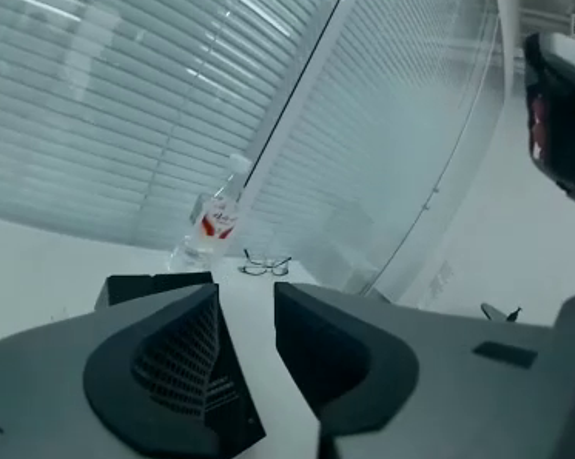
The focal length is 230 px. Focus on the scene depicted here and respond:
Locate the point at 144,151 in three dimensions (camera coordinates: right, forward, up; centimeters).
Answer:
(-23.1, 31.5, 11.9)

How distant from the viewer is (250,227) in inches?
21.21

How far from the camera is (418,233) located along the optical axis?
1.31 m

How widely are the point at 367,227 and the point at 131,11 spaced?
3.061ft

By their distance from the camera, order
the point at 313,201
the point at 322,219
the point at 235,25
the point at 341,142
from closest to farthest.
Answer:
the point at 235,25, the point at 341,142, the point at 313,201, the point at 322,219

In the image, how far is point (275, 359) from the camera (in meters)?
0.38

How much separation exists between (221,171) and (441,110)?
3.059 feet

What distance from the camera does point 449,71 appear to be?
28.23 inches

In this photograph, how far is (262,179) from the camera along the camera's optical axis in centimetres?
44.4

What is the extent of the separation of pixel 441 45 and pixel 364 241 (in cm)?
79.3

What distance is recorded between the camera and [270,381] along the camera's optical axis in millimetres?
335

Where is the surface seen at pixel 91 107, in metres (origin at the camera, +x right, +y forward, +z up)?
(-0.278, 0.227, 0.164)

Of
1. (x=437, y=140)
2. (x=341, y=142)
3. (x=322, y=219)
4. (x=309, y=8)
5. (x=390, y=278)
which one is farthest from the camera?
(x=390, y=278)

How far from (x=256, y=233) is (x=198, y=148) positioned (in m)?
0.26

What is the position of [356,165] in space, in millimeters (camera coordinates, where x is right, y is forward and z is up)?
(203, 650, 176)

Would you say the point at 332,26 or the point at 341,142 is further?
the point at 341,142

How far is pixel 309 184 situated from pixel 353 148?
165 mm

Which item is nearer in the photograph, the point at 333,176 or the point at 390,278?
the point at 333,176

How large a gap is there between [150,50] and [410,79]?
2.357ft

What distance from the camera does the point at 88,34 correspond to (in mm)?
164

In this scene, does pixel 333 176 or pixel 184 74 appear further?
pixel 333 176

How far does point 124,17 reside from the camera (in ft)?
0.58

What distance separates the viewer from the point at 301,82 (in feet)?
1.18
